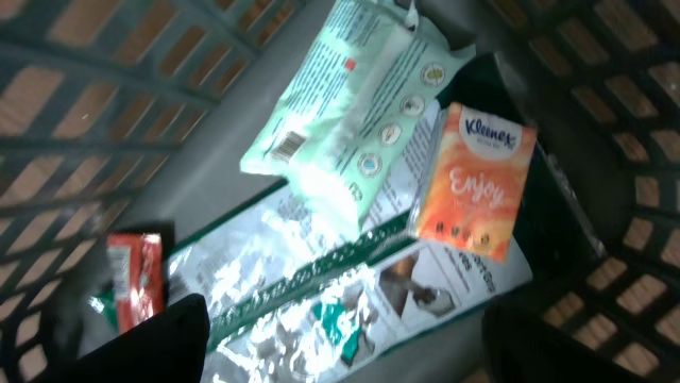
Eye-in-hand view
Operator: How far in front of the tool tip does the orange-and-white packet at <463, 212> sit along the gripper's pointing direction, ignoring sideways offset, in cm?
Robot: About 8.2 cm along the axis.
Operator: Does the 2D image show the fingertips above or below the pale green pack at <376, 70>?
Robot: The fingertips appear below the pale green pack at <376, 70> in the 2D image.
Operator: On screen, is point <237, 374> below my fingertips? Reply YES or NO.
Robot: YES.
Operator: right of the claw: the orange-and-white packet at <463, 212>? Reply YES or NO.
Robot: YES
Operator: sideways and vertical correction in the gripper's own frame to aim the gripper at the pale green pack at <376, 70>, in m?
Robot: The gripper should go 0.019 m right and 0.049 m up.
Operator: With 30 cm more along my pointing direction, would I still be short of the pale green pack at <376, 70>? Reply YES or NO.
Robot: NO
